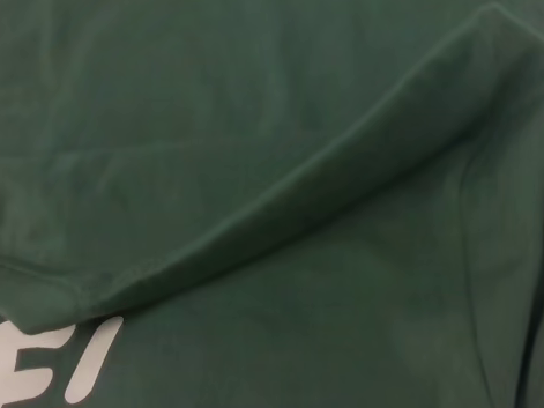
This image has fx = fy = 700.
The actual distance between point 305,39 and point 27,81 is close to 0.149 m.
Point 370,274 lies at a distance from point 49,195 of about 0.152 m.
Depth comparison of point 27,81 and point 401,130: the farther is point 27,81.
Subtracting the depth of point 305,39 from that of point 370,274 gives -0.080 m.
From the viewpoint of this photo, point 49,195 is 0.311 m away.
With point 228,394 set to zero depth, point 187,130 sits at 0.078 m.
